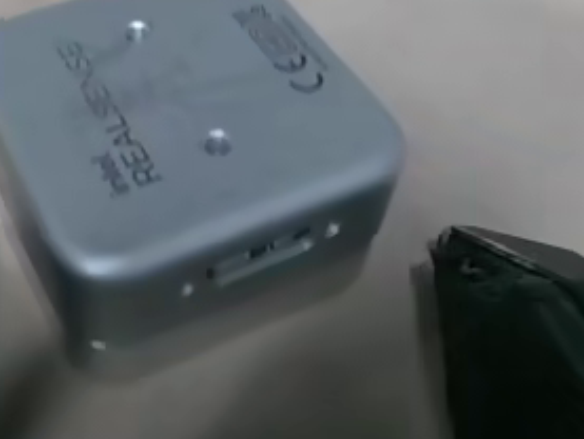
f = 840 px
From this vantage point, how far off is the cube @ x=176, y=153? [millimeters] Somewhere near 90 millimeters.
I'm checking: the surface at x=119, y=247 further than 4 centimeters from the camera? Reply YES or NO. YES
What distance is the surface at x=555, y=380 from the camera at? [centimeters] Close to 7.5 centimeters.
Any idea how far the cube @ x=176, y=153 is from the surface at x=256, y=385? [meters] I'd say 0.031 meters.
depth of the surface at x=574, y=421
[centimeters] Roughly 7.2 centimeters from the viewpoint.
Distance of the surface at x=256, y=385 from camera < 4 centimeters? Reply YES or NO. NO
